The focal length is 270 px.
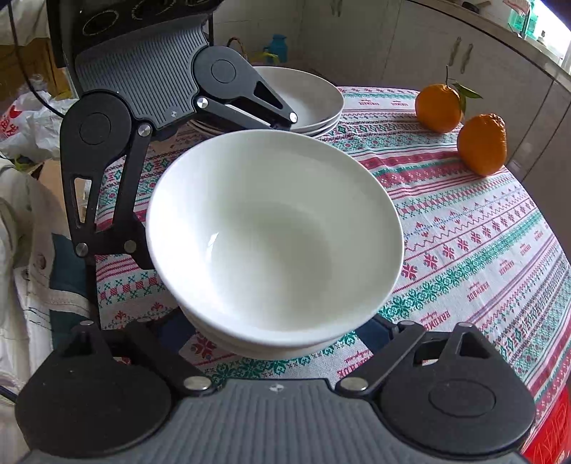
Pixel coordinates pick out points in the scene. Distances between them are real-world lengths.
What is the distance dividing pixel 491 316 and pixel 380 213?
0.188 m

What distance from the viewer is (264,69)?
12.31 inches

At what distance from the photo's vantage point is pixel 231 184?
0.131 metres

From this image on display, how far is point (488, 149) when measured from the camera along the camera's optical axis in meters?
0.254

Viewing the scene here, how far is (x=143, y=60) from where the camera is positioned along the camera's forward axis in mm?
107

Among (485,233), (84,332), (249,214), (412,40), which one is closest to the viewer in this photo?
(84,332)

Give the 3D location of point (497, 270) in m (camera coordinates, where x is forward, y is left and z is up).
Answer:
(0.214, -0.239, -0.027)

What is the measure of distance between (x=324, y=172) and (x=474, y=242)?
0.216m

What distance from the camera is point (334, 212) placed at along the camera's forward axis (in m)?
0.136

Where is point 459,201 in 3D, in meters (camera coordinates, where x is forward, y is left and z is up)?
(0.262, -0.219, 0.053)

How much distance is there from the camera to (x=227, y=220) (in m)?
0.136

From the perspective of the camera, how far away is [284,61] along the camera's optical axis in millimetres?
1441

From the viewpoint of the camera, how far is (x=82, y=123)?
0.099m

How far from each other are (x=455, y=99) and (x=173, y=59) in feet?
1.270

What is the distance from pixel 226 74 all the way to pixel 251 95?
0.023 metres

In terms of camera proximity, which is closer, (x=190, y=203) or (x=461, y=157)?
(x=190, y=203)

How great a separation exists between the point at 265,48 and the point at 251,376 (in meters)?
1.828

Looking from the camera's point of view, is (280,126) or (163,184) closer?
(163,184)

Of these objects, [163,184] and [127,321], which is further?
[127,321]

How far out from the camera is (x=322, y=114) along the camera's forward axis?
298 millimetres

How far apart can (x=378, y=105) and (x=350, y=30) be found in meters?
1.224

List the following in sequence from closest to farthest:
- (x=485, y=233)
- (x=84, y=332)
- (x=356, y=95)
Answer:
(x=84, y=332) < (x=485, y=233) < (x=356, y=95)

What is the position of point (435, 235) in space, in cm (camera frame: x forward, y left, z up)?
(23.0, -15.7, 1.0)
